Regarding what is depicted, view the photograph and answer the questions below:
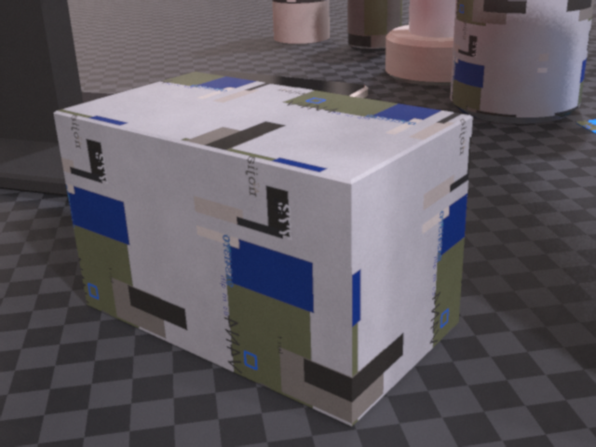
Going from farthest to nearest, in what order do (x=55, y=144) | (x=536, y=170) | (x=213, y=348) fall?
(x=55, y=144)
(x=536, y=170)
(x=213, y=348)

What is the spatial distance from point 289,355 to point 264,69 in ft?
1.549

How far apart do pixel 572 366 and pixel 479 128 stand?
26.4 cm

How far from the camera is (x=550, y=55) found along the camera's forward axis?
46.8 centimetres

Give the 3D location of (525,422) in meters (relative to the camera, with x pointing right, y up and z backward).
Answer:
(0.068, -0.060, -0.222)

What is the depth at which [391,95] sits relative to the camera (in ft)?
1.866

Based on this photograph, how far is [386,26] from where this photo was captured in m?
0.706

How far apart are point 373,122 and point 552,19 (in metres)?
0.277

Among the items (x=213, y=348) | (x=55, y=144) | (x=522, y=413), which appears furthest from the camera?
(x=55, y=144)

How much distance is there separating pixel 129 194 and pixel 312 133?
6.7cm

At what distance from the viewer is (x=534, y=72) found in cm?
47.2

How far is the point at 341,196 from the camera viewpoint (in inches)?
7.60

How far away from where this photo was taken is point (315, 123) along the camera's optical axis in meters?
0.237

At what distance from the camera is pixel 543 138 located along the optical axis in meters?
0.464

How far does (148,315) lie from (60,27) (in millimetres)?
240

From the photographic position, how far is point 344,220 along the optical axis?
0.195 meters

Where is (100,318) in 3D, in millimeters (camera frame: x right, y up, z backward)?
(-76, -37, -284)

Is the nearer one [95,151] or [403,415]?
[403,415]

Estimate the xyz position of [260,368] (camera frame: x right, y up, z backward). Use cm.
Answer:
(-1.2, -4.7, -23.9)

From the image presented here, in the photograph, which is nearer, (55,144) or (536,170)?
(536,170)

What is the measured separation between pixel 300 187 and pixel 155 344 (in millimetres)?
100

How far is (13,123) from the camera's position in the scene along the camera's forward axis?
0.459 m
